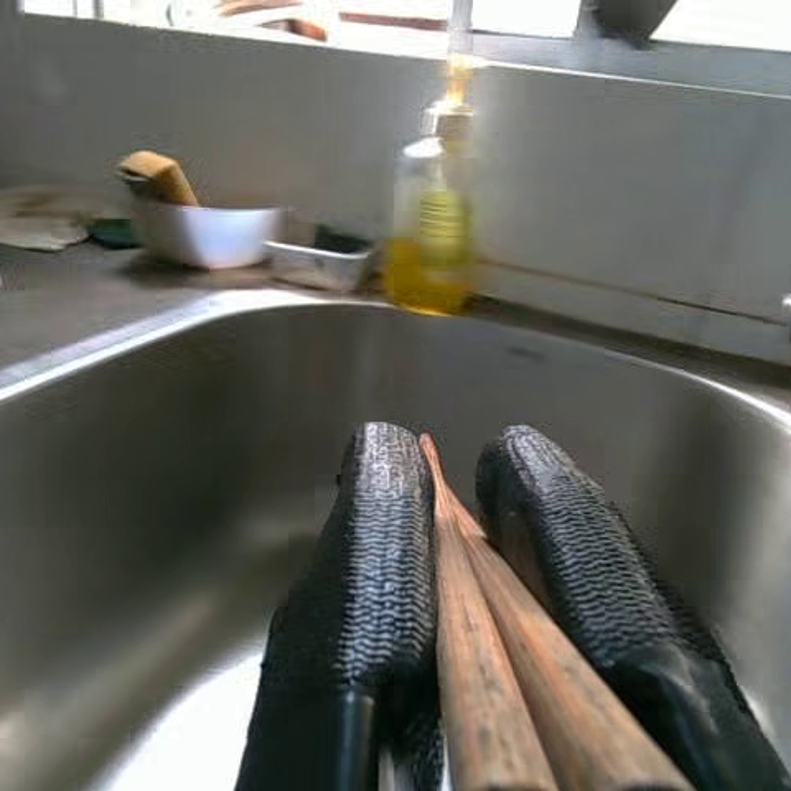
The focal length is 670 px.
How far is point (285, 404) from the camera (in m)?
0.507
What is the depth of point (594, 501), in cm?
7.3
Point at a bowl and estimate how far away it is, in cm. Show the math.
Location: (201, 238)
Endpoints: (135, 230), (267, 240)
Apparent size = √((267 − 135)² + (240 − 230)²) = 132 px
Physical size ≈ 10.7 cm
Distance from the camera = focal length × physical size ÷ apparent size = 670 × 10.7 ÷ 132 = 54.3 cm
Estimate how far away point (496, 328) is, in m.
0.515
